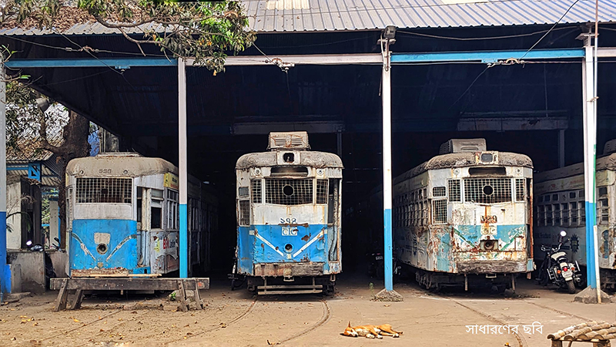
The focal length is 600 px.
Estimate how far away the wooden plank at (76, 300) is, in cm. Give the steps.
Opposite edges: (78, 289), (73, 309)
Real span ~ 39.9 cm
Span in pixels = sqrt((78 - 73)**2 + (309 - 289)**2) = 21 px
Distance from the camera = focal length * real span / span in pixels = 600 * 39.9 / 21 = 1140.0 cm
